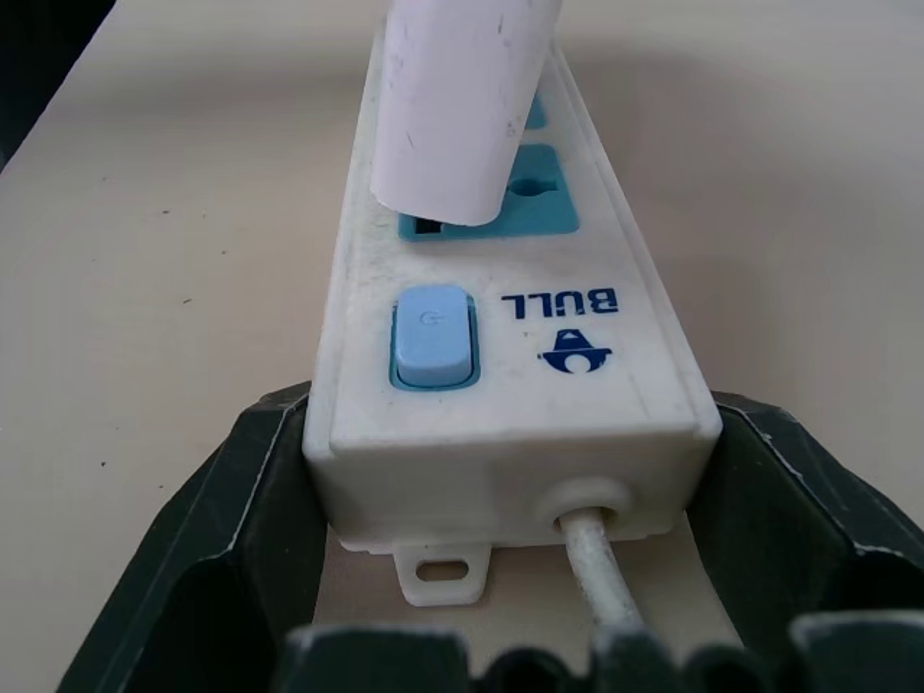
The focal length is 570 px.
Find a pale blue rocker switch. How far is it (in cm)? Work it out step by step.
Location: (430, 337)
Opposite edges: (394, 336), (469, 336)
Apparent size = 469 - 394 = 75 px
Physical size ≈ 1.0 cm
Distance = focal length * physical size / apparent size = 570 * 1.0 / 75 = 7.6 cm
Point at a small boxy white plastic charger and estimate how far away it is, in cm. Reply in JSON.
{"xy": [451, 101], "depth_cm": 8.1}
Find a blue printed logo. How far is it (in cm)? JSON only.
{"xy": [573, 345], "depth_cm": 8.1}
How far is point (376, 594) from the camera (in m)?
0.10
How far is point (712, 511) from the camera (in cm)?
7.8
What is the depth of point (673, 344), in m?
0.08
